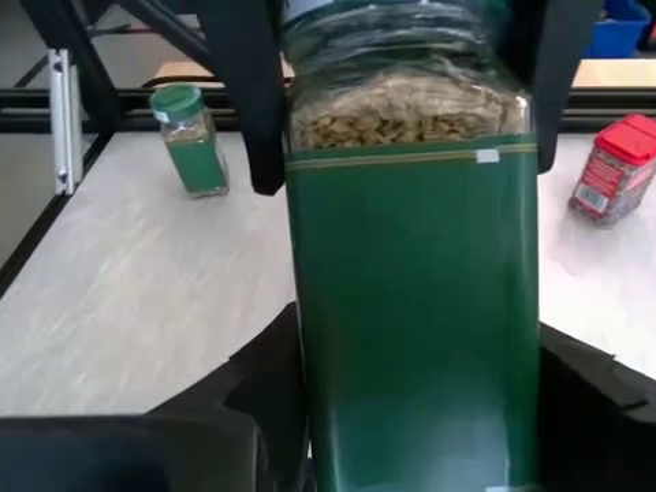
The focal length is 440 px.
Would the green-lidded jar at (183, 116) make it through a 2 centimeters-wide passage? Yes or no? no
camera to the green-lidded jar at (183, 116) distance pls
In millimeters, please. Roughly 412 millimeters from the viewpoint.
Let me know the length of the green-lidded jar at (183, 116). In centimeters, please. It comes to about 11.4 centimeters.
